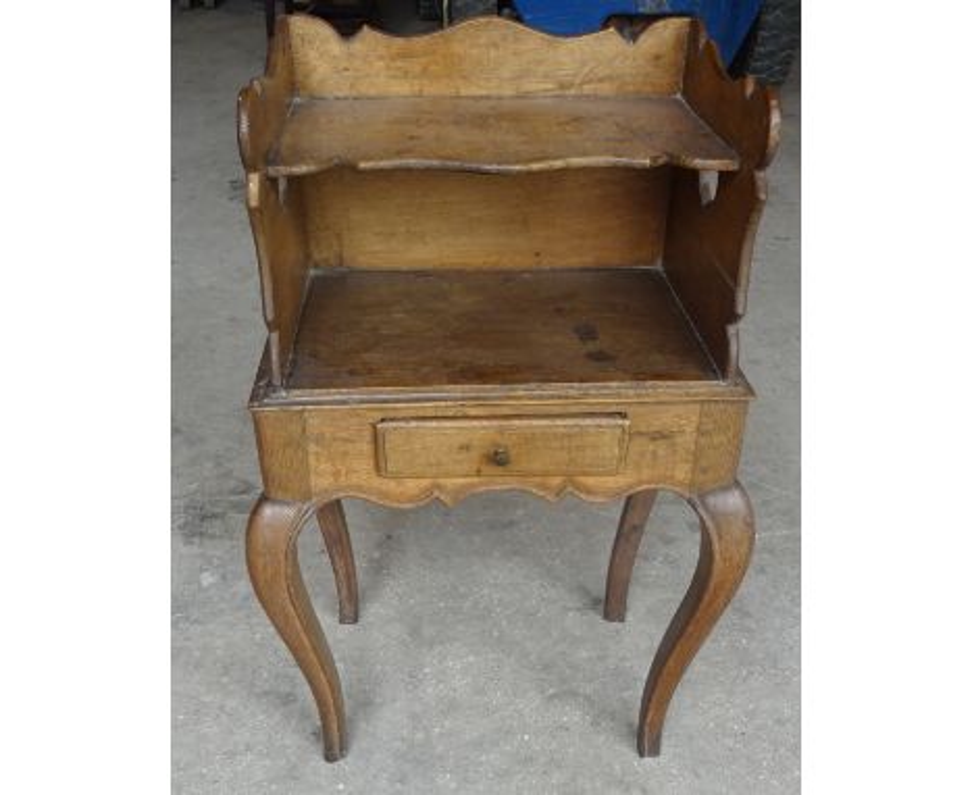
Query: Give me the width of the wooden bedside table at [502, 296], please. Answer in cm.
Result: 52 centimetres
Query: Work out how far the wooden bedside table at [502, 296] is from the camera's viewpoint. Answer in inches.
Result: 69 inches
